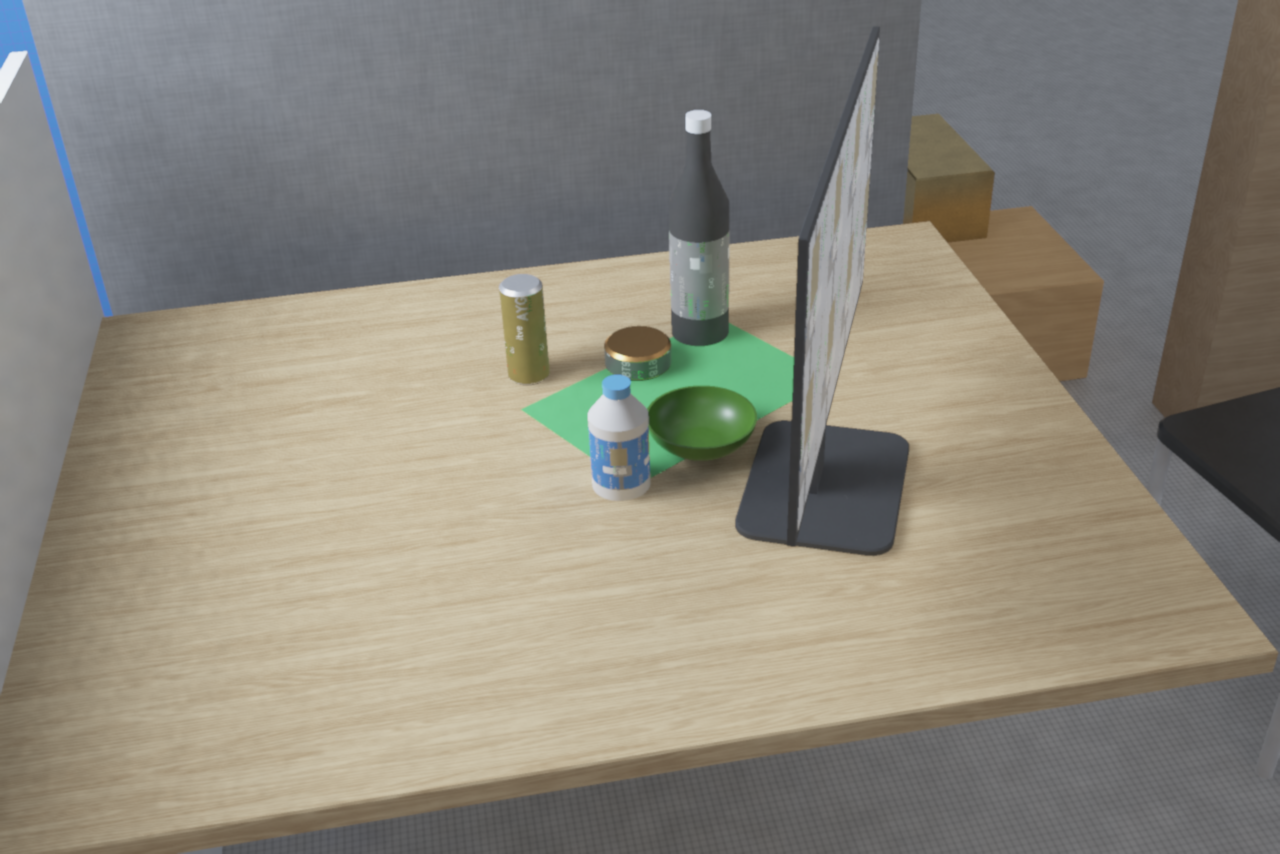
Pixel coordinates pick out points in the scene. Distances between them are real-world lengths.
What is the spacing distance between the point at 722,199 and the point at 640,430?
14.41 inches

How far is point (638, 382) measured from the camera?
5.688ft

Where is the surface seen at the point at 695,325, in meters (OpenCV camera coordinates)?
(0.071, -0.131, 1.782)

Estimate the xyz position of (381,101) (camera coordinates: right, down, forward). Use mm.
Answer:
(-365, -460, 1958)

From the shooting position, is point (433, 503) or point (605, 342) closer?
point (433, 503)

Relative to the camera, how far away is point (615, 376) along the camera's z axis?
1.496 meters

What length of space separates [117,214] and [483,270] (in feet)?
1.747

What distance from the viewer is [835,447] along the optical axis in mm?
1591

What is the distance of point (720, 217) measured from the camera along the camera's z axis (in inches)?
67.13

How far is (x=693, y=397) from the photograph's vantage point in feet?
5.425

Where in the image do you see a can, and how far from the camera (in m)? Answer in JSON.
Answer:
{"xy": [524, 329], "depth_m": 1.686}

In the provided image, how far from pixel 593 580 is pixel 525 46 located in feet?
2.875

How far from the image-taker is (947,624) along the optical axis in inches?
53.50

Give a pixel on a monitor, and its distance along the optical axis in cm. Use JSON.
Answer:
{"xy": [824, 317], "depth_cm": 128.3}

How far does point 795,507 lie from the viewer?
1.248m

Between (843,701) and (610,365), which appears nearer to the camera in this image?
(843,701)

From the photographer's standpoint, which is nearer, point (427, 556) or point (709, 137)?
point (427, 556)

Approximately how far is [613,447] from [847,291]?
11.87 inches

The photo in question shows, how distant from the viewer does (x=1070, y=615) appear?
1.364 metres
